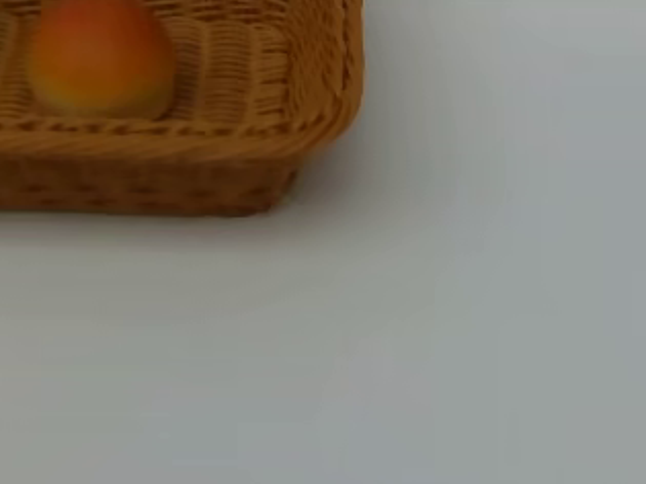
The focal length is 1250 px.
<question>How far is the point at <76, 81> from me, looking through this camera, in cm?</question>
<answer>Its depth is about 56.2 cm.</answer>
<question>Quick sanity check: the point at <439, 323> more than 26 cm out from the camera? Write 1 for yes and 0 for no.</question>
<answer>1</answer>
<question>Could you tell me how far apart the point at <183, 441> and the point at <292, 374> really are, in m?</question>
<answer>I get 0.054 m.</answer>
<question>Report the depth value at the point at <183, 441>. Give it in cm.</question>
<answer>Depth: 47.5 cm.</answer>
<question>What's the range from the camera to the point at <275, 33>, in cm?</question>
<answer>The camera is 66.5 cm from the point at <275, 33>.</answer>
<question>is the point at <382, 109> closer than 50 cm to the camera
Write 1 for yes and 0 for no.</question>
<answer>0</answer>
